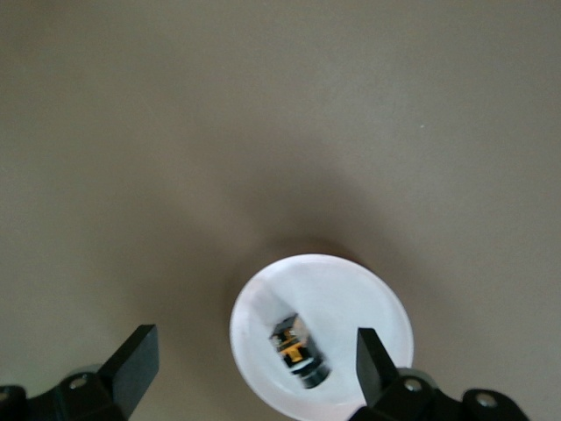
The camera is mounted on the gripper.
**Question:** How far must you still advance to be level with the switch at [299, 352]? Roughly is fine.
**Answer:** Still 16 cm.

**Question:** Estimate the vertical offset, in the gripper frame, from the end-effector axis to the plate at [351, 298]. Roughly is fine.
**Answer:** Go 5 cm down.

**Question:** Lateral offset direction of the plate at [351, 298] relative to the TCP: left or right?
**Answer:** I'm going with right.

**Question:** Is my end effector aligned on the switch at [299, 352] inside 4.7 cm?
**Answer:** No

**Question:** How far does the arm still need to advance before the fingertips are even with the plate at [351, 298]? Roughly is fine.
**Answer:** 18 cm more.

